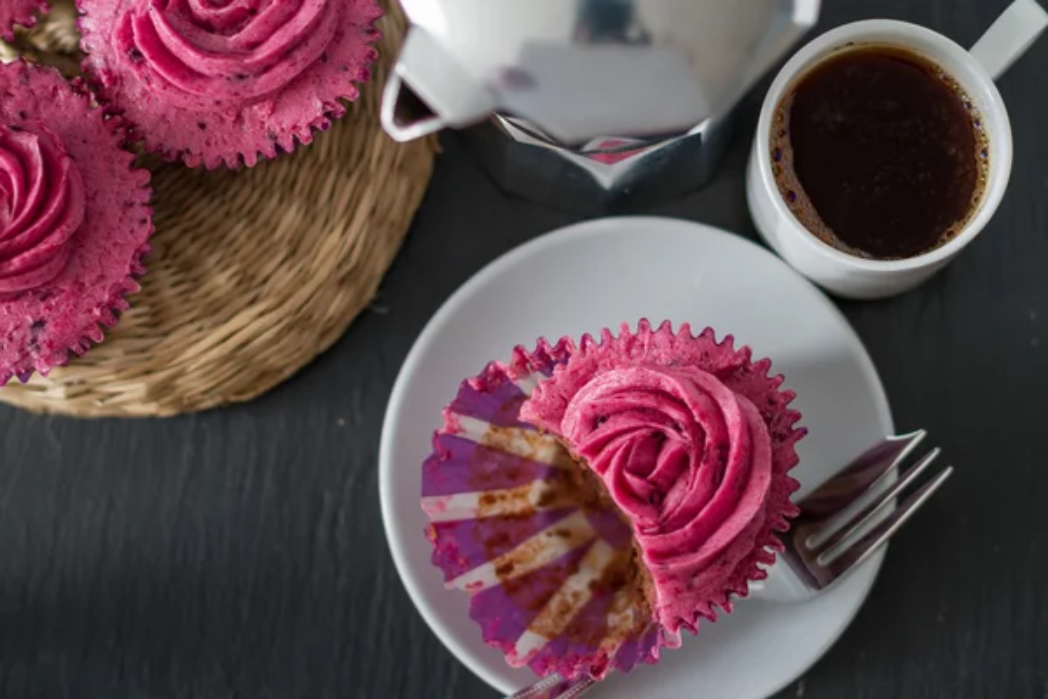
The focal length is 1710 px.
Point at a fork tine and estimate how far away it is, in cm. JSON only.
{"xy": [886, 526], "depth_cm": 43.9}
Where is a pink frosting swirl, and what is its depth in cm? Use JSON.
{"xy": [682, 456], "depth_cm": 39.9}
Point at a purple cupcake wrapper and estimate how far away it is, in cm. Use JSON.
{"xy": [531, 533], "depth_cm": 46.2}
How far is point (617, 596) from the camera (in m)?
0.459
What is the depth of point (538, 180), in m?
0.473
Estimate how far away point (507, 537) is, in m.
0.459
